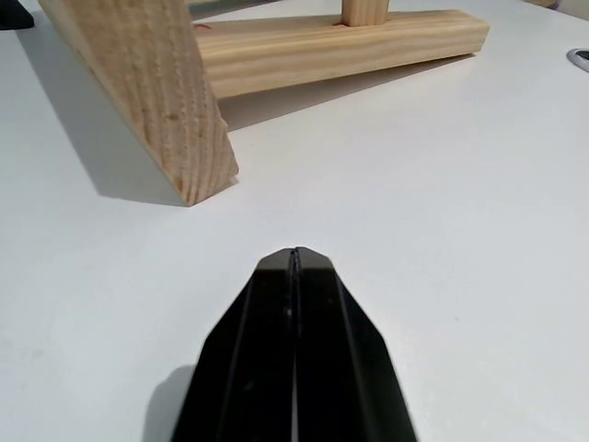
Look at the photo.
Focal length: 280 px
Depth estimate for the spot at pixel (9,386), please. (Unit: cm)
7.6 cm
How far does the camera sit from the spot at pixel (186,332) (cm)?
8.8 cm
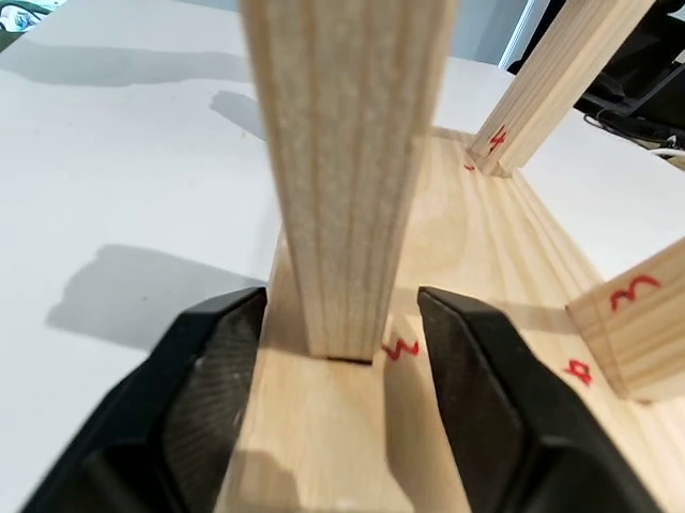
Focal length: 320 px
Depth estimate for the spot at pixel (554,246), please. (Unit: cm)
17.3 cm
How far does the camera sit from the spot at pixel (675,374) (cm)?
10.1 cm
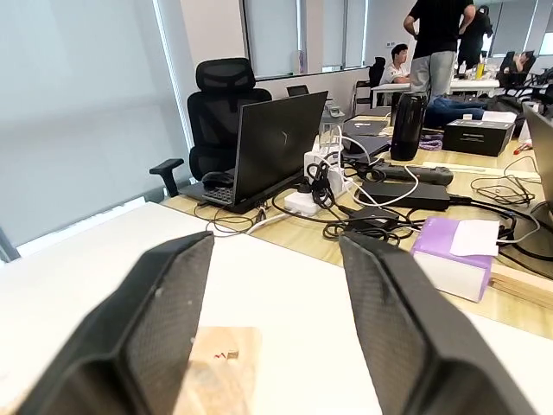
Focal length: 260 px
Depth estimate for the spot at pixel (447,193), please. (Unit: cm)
60.0 cm
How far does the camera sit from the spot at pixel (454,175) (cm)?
75.7 cm
